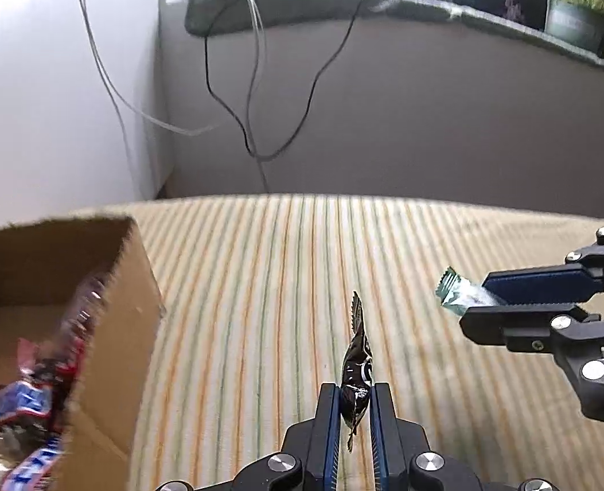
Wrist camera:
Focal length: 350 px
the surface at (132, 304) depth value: 0.150 m
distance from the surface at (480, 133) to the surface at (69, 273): 0.645 m
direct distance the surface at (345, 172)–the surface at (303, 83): 0.185 m
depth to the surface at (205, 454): 0.132 m
